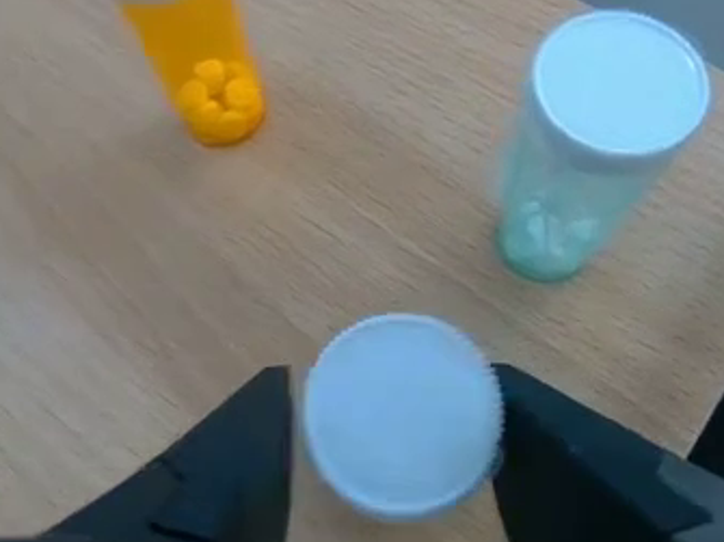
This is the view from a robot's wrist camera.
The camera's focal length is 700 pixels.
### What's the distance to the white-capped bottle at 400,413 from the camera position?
Maybe 3.5 inches.

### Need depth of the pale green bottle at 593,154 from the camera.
About 4.1 inches.

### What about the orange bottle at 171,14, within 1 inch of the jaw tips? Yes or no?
No.

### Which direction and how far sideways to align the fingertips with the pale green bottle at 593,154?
It's 1.1 inches to the right.

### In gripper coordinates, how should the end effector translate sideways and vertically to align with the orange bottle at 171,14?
The gripper should go 1.6 inches to the left and 2.2 inches up.

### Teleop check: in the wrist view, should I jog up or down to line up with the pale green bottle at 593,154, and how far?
1.4 inches up relative to the gripper axis.

